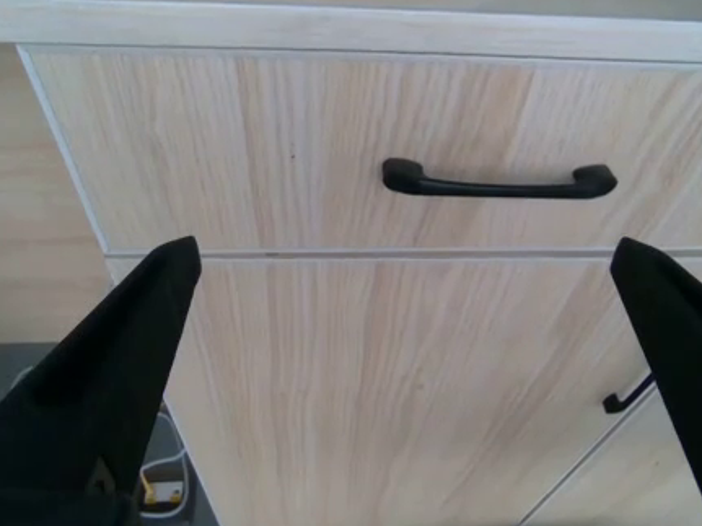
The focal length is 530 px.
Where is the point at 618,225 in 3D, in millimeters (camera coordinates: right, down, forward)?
(177, -25, 345)

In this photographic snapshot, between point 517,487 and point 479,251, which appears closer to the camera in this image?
point 479,251

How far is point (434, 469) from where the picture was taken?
1.994 feet

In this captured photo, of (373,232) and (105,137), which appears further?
(373,232)

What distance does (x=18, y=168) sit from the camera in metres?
0.81

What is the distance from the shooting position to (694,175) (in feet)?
1.04

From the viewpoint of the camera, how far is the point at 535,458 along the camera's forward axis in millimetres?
600

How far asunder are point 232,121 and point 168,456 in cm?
90.4

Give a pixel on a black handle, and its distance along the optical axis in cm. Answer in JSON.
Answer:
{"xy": [499, 189], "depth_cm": 28.8}

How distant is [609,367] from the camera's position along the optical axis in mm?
456

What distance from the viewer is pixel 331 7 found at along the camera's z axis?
22.5 cm

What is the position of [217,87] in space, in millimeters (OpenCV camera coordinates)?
(-63, -83, 253)

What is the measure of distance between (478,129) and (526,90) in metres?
0.03

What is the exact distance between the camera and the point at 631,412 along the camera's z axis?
516mm

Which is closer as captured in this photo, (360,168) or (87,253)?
(360,168)

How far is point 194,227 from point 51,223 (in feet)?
2.27

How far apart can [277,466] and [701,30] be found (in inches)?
20.89

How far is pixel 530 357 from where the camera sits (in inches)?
17.21
